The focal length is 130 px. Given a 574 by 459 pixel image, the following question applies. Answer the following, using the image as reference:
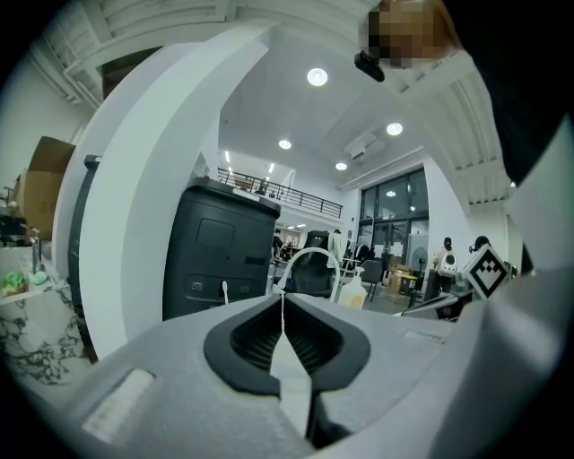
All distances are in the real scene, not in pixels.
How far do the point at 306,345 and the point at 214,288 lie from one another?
0.625 m

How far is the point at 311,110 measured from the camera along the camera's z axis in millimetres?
3584

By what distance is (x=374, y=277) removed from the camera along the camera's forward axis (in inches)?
87.72

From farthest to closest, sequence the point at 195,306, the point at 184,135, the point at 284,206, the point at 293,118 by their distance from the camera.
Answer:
the point at 284,206 > the point at 293,118 > the point at 195,306 > the point at 184,135

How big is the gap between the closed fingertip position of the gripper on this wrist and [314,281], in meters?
1.169

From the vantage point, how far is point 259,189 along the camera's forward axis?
5934 mm

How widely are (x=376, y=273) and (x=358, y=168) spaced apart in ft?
17.561

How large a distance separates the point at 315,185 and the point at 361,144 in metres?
3.025

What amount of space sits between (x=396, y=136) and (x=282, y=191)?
5168 millimetres

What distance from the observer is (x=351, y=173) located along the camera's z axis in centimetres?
617.9

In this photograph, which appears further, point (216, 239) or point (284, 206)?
point (284, 206)

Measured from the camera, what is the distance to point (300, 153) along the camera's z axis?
5.689 m

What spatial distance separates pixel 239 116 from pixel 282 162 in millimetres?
2900

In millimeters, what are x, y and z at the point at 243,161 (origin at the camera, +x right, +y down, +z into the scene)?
(-1843, -2947, 5586)

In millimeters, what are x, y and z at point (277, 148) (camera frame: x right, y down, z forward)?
(-315, -3549, 5555)

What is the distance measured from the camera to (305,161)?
242.67 inches

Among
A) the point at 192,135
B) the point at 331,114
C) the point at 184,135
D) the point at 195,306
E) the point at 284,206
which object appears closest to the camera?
the point at 184,135

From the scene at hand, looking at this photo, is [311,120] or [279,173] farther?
[279,173]

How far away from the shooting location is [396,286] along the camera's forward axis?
3.208 meters

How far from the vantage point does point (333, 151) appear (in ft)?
16.988

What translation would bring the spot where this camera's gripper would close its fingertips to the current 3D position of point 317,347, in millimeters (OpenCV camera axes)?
(10, 15, -49)

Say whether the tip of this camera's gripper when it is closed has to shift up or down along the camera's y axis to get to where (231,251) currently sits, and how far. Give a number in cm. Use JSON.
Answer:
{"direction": "down", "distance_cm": 6.0}

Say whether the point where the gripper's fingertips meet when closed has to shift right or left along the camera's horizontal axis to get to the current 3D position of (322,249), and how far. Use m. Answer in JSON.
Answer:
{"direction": "right", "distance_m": 0.134}

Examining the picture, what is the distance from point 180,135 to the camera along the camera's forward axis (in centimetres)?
31.8

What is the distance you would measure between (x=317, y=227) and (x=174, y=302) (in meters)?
6.704

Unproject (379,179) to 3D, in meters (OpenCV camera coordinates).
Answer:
(4.224, -2.118, 5.102)

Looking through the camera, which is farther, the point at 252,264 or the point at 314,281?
the point at 314,281
